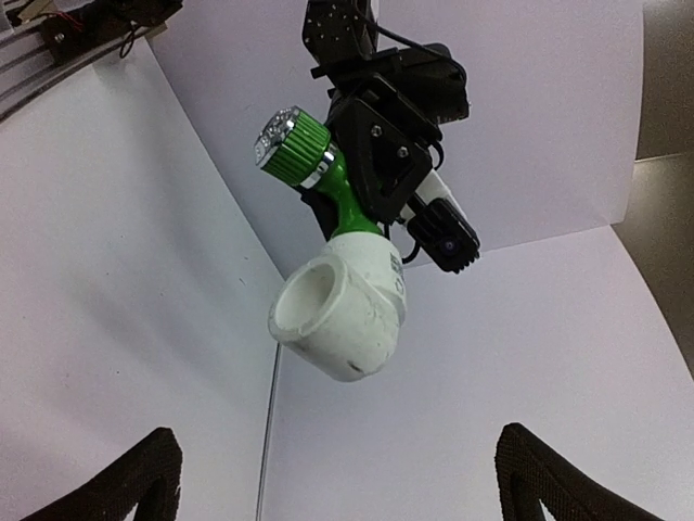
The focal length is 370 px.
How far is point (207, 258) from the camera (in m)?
0.666
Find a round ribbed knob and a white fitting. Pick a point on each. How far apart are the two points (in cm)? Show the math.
Round ribbed knob: at (287, 144), depth ≈ 17.6 cm
White fitting: at (342, 309), depth ≈ 10.8 cm
Gap across the image ≈ 7.6 cm
Depth gap = 17.6 - 10.8 = 6.8 cm
Total distance = √(gap across the image² + depth gap²) = √(7.6² + 6.8²) = 10.2 cm
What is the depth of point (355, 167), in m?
0.189
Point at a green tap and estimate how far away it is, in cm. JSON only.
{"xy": [345, 212], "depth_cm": 18.0}
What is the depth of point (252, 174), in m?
0.788
